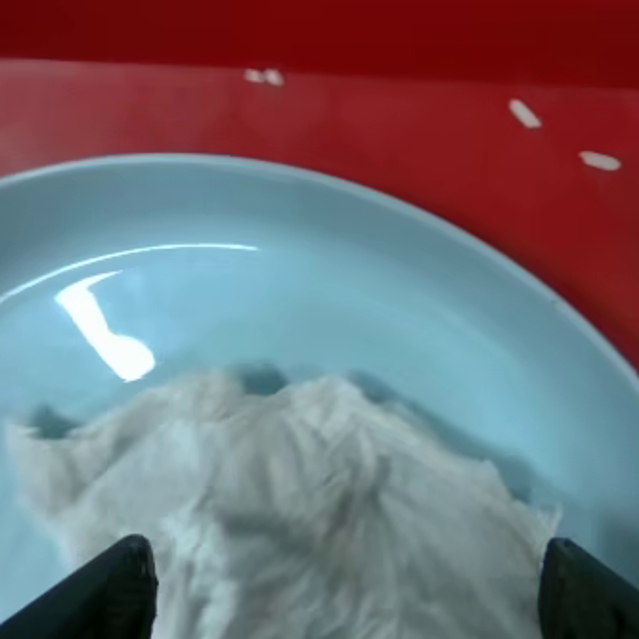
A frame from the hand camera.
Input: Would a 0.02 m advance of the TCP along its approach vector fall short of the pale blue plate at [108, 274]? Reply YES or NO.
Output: YES
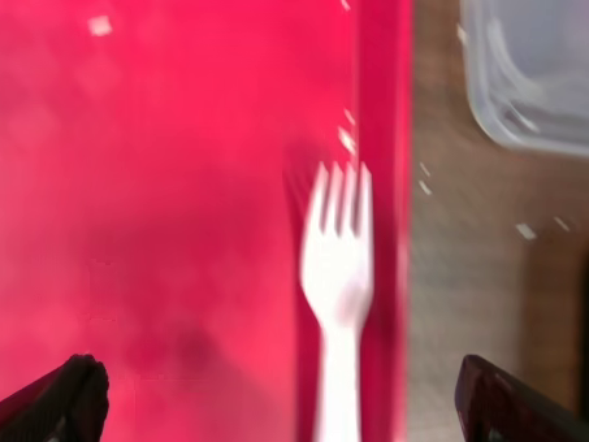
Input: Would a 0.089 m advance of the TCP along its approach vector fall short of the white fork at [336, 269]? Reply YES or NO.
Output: NO
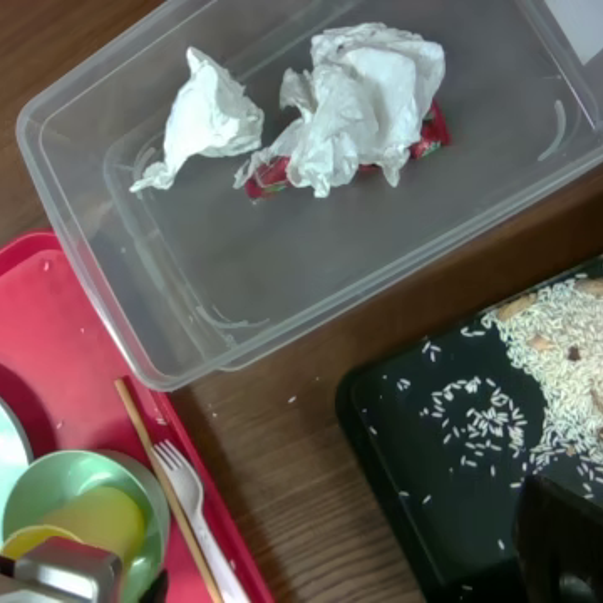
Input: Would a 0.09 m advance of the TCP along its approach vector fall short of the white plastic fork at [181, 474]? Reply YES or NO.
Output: YES
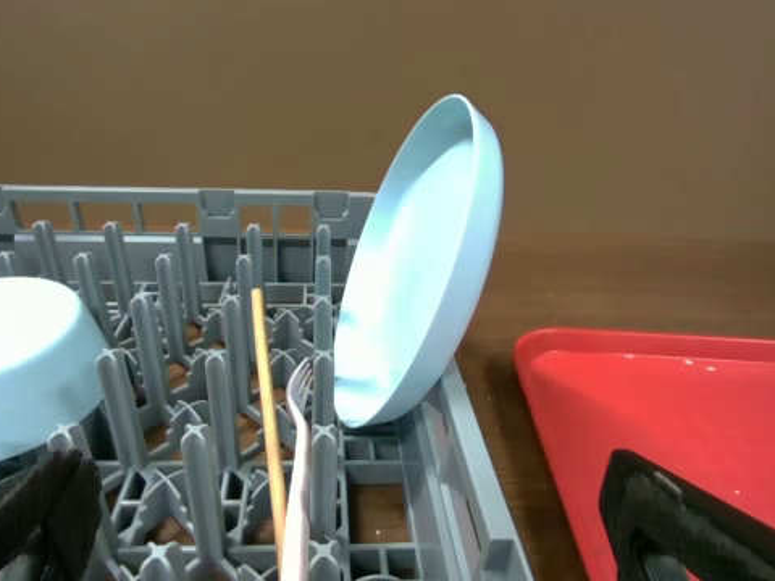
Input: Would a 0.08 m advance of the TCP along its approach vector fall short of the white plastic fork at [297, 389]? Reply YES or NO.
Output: YES
